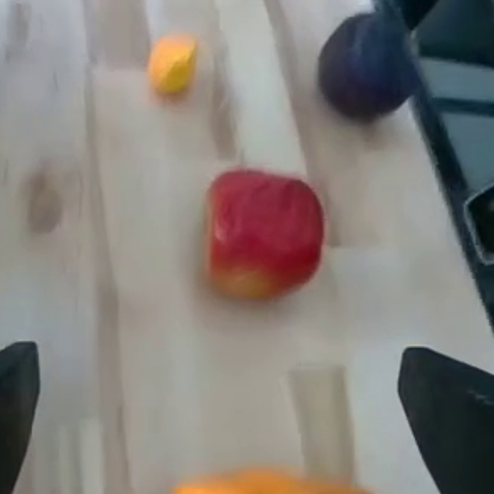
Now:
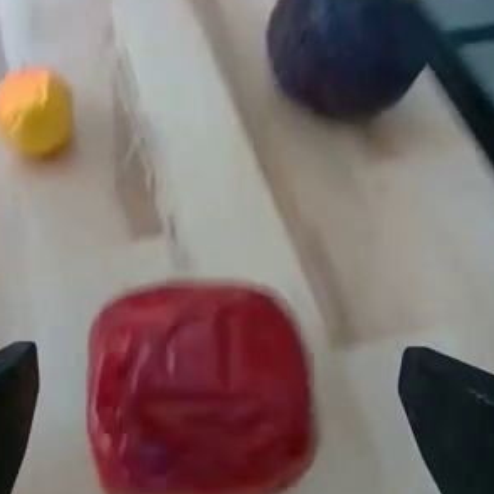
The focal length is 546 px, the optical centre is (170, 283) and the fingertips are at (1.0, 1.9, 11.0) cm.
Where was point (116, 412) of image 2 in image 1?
[227, 223]
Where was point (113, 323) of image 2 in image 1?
[223, 185]
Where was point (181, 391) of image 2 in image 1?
[262, 215]
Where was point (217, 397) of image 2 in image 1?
[281, 221]
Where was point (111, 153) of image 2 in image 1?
[209, 104]
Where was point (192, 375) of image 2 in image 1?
[268, 211]
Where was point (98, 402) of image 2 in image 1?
[217, 217]
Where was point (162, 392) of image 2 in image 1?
[252, 216]
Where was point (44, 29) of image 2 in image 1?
[175, 14]
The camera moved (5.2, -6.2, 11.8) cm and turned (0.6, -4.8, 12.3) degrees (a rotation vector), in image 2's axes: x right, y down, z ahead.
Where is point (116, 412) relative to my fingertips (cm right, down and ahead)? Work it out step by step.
Same point in image 1: (227, 223)
Lens distortion: small
With the camera's turn undone = (227, 223) rotated by (-0.6, 4.8, -12.3) degrees = (260, 212)
Parallax in y = 212 - 412 = -200 px
Pixels from centre = 212 - 283 = -71 px
Depth = (focal length * move down - pixels from centre * move ahead) / parallax = (546 * (-6.2) - (-71) * 11.8) / (-200) = (-3385.2 - (-837.8)) / (-200) = -2547.4 / (-200) = 12.7 cm
Right of the camera = (x - centre x) * depth / focal length = (116 - 170) * 12.7 / 546 = -1.3 cm
Down from the camera = (y - centre y) * depth / focal length = (412 - 283) * 12.7 / 546 = 3.0 cm
From the fingertips = (right, down, depth) - fingertips = (-1.3, 3.0, 12.7) - (1.0, 1.9, 11.0) = (-2.3, 1.1, 1.7) cm
If I closed now, would that point be between the fingertips? maybe
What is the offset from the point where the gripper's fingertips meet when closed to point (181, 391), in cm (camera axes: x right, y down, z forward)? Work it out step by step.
Same point in image 1: (262, 215)
Lens distortion: small
With the camera's turn undone = (262, 215) rotated by (-0.6, 4.8, -12.3) degrees = (293, 196)
Parallax in y = 196 - 391 = -195 px
Pixels from centre = 196 - 283 = -87 px
Depth = (focal length * move down - pixels from centre * move ahead) / parallax = (546 * (-6.2) - (-87) * 11.8) / (-195) = (-3385.2 - (-1026.6)) / (-195) = -2358.6 / (-195) = 12.1 cm
Right of the camera = (x - centre x) * depth / focal length = (181 - 170) * 12.1 / 546 = 0.2 cm
Down from the camera = (y - centre y) * depth / focal length = (391 - 283) * 12.1 / 546 = 2.4 cm
From the fingertips = (right, down, depth) - fingertips = (0.2, 2.4, 12.1) - (1.0, 1.9, 11.0) = (-0.8, 0.5, 1.1) cm
If I closed now, would that point be between the fingertips? maybe
